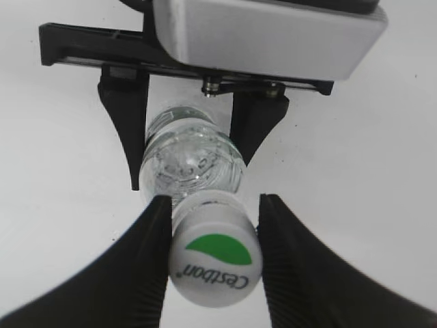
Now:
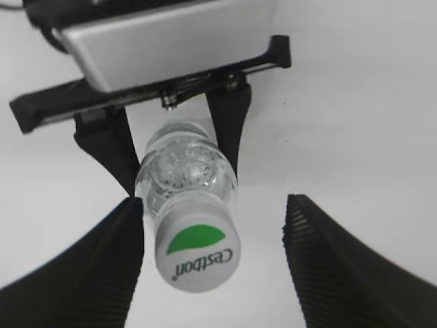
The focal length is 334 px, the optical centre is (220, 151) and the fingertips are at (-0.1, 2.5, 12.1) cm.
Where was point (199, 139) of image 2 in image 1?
[220, 135]
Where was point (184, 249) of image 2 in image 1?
[204, 253]
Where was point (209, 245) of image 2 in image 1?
[230, 263]
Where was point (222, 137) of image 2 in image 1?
[240, 139]
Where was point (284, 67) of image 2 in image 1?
[321, 93]
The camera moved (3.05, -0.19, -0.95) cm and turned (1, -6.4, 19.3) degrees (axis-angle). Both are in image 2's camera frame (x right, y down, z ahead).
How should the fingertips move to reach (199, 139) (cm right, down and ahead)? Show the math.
Match in image 1: (220, 135)
Lens distortion: small
Without the rotation = (220, 135) rotated by (-1, 6.4, -19.3) degrees = (252, 135)
Shift in x = 252 - 199 = 53 px
Pixels from centre = 252 - 220 = 32 px
Depth = (focal length * move right - pixels from centre * move ahead) / shift = (334 * 3.05 - 32 * (-0.95)) / 53 = (1018.7 - (-30.4)) / 53 = 1049.1 / 53 = 19.8 cm
Right of the camera = (x - centre x) * depth / focal length = (199 - 220) * 19.8 / 334 = -1.2 cm
Down from the camera = (y - centre y) * depth / focal length = (139 - 151) * 19.8 / 334 = -0.7 cm
From the fingertips = (right, down, depth) - fingertips = (-1.2, -0.7, 19.8) - (-0.1, 2.5, 12.1) = (-1.1, -3.2, 7.7) cm
Would closing now pinch that exact spot? no
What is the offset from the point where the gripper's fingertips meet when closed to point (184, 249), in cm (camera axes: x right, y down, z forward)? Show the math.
Match in image 1: (204, 253)
Lens distortion: small
Without the rotation = (204, 253) rotated by (-1, 6.4, -19.3) degrees = (277, 253)
Shift in x = 277 - 184 = 93 px
Pixels from centre = 277 - 220 = 57 px
Depth = (focal length * move right - pixels from centre * move ahead) / shift = (334 * 3.05 - 57 * (-0.95)) / 93 = (1018.7 - (-54.15)) / 93 = 1072.85 / 93 = 11.5 cm
Right of the camera = (x - centre x) * depth / focal length = (184 - 220) * 11.5 / 334 = -1.2 cm
Down from the camera = (y - centre y) * depth / focal length = (249 - 151) * 11.5 / 334 = 3.4 cm
From the fingertips = (right, down, depth) - fingertips = (-1.2, 3.4, 11.5) - (-0.1, 2.5, 12.1) = (-1.1, 0.9, -0.6) cm
Would closing now pinch that exact spot? yes
